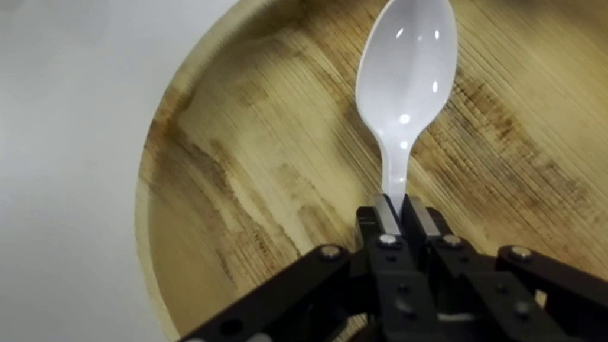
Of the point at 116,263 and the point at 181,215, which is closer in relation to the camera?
the point at 181,215

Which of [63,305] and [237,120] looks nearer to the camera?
[237,120]

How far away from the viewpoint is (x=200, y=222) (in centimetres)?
19.4

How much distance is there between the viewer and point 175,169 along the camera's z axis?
0.582 feet

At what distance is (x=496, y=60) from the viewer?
0.167m

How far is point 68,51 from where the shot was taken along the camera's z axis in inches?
7.39

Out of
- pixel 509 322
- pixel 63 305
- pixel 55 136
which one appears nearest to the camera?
pixel 509 322

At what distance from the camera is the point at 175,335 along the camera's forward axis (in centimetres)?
19.4

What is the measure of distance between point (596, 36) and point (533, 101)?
32mm

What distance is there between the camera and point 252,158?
186 millimetres

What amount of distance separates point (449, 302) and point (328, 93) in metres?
0.100

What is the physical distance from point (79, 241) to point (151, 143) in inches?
3.38

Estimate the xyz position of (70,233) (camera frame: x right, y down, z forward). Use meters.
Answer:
(-0.119, 0.032, 0.210)

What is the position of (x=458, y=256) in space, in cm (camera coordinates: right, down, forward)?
(4.6, 2.5, 11.8)

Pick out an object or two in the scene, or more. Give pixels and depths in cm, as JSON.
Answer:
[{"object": "whitish spoon", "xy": [407, 68], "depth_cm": 16.0}, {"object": "round brown plate", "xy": [275, 198], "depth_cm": 19.1}]

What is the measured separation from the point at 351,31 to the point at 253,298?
11.7 centimetres

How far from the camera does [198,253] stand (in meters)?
0.198

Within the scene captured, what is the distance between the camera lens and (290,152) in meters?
0.184
